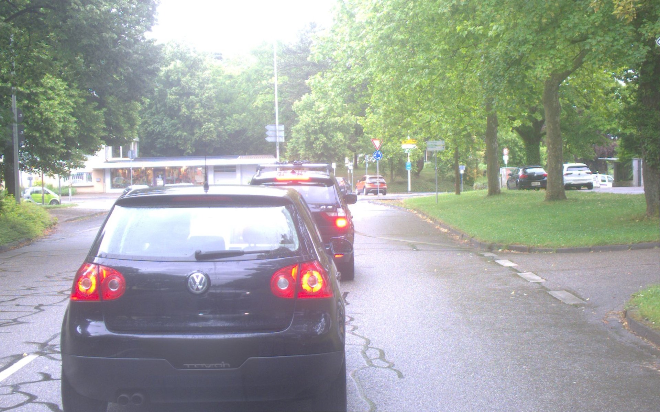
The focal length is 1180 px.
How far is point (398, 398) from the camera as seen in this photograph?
8.28m

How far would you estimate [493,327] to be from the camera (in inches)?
480

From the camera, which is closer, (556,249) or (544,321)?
(544,321)

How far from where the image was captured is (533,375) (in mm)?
9345

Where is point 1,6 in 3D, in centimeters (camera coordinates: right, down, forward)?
(-781, -465, 2817)

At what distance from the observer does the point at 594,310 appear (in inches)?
540

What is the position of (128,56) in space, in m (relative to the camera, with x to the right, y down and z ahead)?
(-5.14, -3.73, 30.36)

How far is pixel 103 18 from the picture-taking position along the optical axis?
2826cm

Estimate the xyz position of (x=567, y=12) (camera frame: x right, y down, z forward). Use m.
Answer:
(4.60, -3.61, 22.62)

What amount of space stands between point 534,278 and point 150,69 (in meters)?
17.9

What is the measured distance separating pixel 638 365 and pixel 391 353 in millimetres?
2092

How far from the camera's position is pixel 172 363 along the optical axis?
6.52 m

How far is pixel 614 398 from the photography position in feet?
27.3

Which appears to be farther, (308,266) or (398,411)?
(398,411)

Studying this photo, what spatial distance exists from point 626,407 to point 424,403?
1.37 metres

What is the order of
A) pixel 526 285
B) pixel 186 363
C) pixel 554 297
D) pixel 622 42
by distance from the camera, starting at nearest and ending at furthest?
pixel 186 363 < pixel 554 297 < pixel 526 285 < pixel 622 42

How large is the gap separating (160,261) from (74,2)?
24185mm

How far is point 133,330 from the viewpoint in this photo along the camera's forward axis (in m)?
6.55

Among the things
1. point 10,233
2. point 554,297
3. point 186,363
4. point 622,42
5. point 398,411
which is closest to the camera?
point 186,363

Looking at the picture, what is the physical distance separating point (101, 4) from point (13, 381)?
25.3 meters

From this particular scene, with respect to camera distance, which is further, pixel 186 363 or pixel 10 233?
pixel 10 233

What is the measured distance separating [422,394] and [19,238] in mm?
22791

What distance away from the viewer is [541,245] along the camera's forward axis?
78.9 ft
